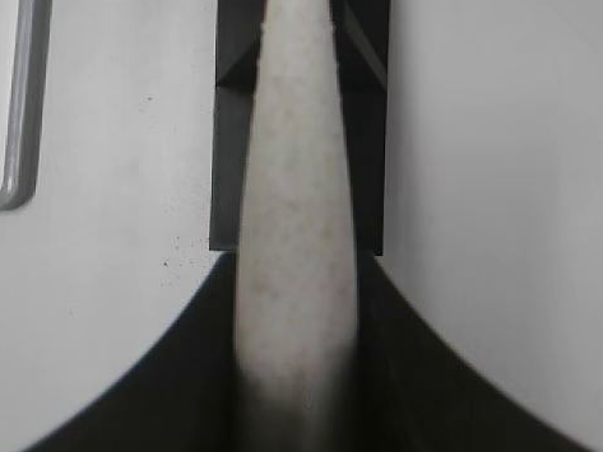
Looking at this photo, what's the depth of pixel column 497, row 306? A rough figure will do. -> Approximately 295 mm
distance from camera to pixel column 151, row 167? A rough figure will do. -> Approximately 288 mm
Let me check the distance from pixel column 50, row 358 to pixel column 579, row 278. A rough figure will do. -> Approximately 246 mm
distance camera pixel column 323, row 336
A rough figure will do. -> Approximately 88 mm
